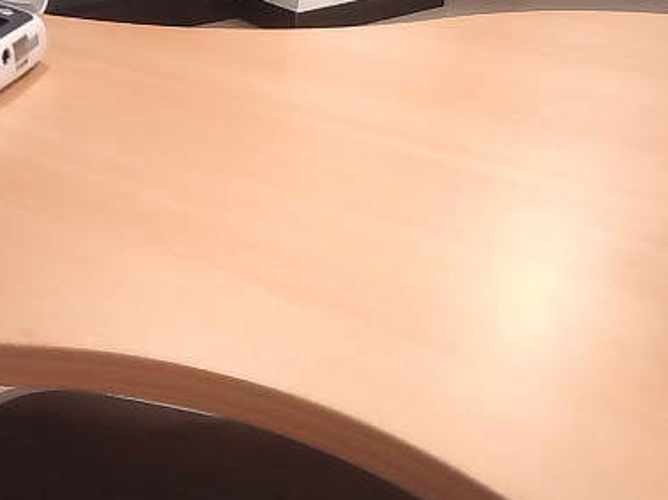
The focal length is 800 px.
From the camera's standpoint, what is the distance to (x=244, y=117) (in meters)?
0.580

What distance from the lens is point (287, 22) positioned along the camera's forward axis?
3.280 m

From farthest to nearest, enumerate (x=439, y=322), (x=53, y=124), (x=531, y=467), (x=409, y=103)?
(x=409, y=103)
(x=53, y=124)
(x=439, y=322)
(x=531, y=467)

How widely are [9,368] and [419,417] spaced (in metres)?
0.182

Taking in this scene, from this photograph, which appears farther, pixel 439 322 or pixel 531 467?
pixel 439 322

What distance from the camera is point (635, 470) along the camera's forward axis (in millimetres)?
304

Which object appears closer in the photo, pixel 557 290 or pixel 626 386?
pixel 626 386

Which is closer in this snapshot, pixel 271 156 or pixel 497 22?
pixel 271 156

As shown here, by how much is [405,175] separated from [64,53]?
0.342m

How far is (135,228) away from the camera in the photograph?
0.436m

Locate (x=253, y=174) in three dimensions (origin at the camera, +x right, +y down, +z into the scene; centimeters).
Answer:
(-5.1, -4.8, 50.3)

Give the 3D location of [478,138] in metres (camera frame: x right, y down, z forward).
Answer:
(0.101, -0.078, 0.569)

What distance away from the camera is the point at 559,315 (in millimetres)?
388

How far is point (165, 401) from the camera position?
0.351 meters

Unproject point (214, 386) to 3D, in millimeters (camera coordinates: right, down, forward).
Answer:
(-51, 58, 340)

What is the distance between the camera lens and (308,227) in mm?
448

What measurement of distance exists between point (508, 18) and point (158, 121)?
44.0 cm

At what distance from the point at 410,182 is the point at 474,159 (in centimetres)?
5.9

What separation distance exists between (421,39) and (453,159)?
0.879 feet

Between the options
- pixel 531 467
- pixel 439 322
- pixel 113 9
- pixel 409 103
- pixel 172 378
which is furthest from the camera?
pixel 113 9

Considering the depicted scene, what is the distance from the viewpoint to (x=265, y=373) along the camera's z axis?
1.109 feet

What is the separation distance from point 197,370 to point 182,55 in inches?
16.63

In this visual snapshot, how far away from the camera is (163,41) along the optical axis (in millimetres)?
726
